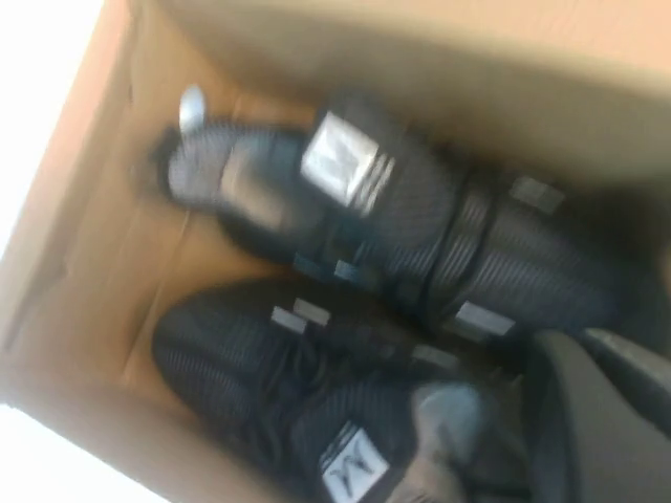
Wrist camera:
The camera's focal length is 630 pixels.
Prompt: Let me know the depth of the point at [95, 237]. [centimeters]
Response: 34.4

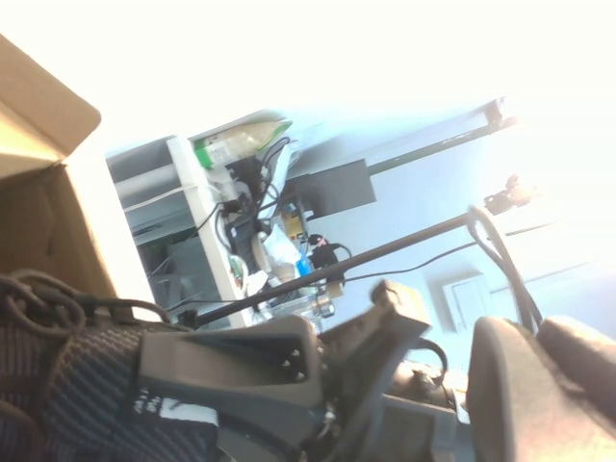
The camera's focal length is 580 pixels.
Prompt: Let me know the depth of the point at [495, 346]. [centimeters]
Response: 9.8

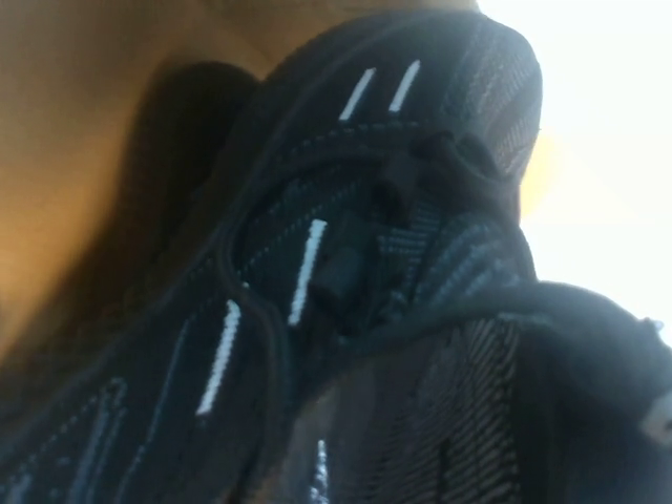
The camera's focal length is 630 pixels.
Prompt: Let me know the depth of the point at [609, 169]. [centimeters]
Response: 52.1

